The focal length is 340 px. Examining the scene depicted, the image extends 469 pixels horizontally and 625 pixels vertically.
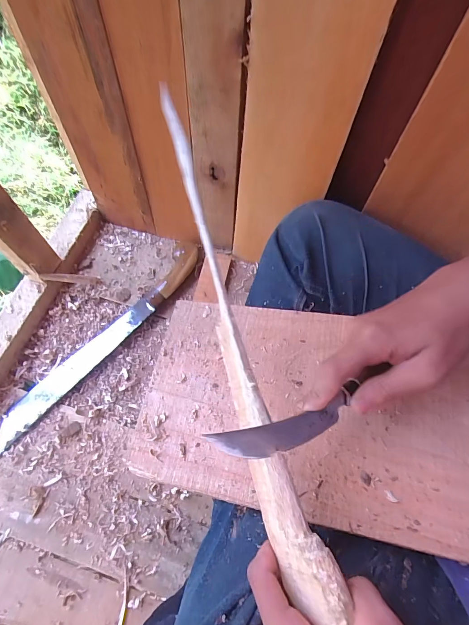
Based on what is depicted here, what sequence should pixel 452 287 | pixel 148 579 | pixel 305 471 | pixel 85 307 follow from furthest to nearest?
1. pixel 85 307
2. pixel 148 579
3. pixel 305 471
4. pixel 452 287

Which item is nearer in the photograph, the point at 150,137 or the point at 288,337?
the point at 288,337

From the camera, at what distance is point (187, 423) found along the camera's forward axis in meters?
0.325

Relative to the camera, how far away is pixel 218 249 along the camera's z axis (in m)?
0.616

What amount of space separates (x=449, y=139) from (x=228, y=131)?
0.769ft

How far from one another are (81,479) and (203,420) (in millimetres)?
253

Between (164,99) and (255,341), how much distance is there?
0.797 ft

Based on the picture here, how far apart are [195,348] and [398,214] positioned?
1.018ft

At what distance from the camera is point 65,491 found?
43.6 cm

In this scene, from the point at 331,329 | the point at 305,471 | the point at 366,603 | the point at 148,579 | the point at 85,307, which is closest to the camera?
the point at 366,603

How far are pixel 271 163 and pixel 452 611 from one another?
0.473m

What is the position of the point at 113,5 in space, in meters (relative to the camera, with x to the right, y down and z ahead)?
(-0.119, -0.297, 0.346)

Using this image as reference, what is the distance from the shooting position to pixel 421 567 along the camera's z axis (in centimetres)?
27.0

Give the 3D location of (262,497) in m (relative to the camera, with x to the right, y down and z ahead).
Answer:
(0.020, 0.133, 0.233)

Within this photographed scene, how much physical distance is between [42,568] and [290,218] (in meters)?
0.539

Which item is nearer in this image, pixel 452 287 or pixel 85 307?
pixel 452 287

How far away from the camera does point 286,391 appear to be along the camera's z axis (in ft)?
1.083

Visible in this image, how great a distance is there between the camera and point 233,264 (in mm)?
615

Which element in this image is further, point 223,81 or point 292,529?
point 223,81

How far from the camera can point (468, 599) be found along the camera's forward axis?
0.256 metres

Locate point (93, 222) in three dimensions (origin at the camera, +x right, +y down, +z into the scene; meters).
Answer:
(-0.260, -0.163, 0.623)

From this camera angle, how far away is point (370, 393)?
242 millimetres

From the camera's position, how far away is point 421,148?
36.8 cm
